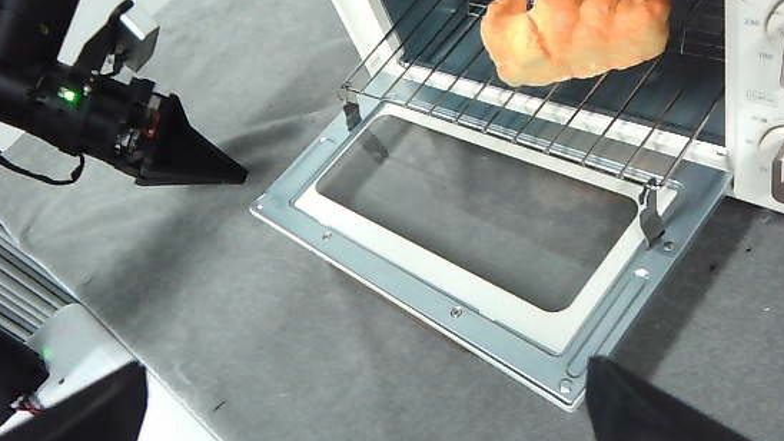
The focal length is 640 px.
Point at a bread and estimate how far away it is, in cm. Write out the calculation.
Position in the image: (598, 25)
Endpoints: (484, 44), (668, 10)
Span in the image = sqrt((668 - 484)^2 + (44 - 10)^2) = 187 px
True span: about 10.3 cm
Depth = focal length * true span / span in the image = 640 * 10.3 / 187 = 35.3 cm
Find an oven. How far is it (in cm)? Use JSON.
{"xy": [521, 215], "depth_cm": 45.2}
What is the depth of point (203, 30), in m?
0.794
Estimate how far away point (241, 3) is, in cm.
79.7
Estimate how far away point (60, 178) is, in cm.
72.0
